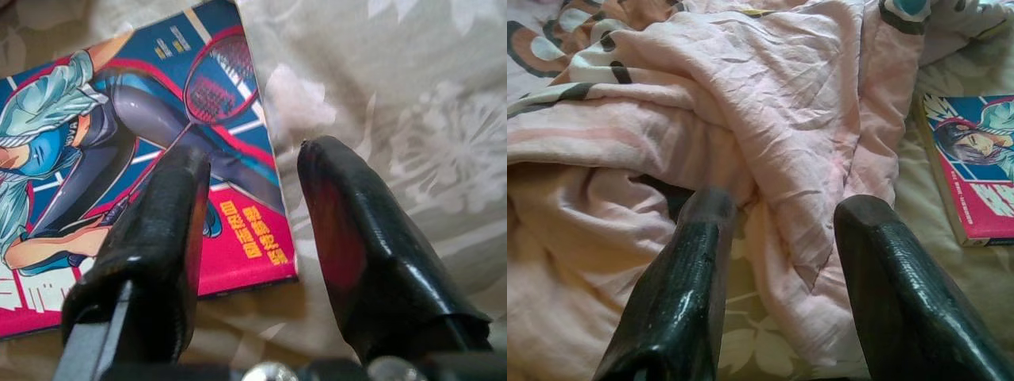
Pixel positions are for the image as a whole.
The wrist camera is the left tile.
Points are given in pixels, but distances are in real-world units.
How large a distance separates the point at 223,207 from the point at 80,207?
7.4cm

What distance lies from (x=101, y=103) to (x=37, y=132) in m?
0.040

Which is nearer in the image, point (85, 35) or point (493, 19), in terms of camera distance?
point (493, 19)

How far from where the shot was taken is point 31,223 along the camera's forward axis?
16.1 cm

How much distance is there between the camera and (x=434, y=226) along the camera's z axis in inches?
5.29

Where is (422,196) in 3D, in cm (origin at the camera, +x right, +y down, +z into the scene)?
(7.4, 0.5, 13.7)

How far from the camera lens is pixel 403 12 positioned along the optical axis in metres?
0.161

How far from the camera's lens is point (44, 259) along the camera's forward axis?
154 mm

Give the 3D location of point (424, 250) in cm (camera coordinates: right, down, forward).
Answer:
(3.3, 1.2, 6.0)

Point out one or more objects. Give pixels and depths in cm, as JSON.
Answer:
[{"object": "book", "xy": [134, 159], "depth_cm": 15.8}]

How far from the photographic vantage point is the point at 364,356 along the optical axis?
7.3 centimetres

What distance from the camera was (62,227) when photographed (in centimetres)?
15.6

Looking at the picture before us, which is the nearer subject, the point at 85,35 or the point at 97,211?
the point at 97,211

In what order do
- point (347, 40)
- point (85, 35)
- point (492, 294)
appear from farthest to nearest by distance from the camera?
point (85, 35) → point (347, 40) → point (492, 294)

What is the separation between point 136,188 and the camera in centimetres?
15.4

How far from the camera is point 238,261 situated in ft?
0.432

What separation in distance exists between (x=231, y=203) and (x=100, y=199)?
0.067 metres

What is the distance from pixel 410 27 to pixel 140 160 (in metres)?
0.150
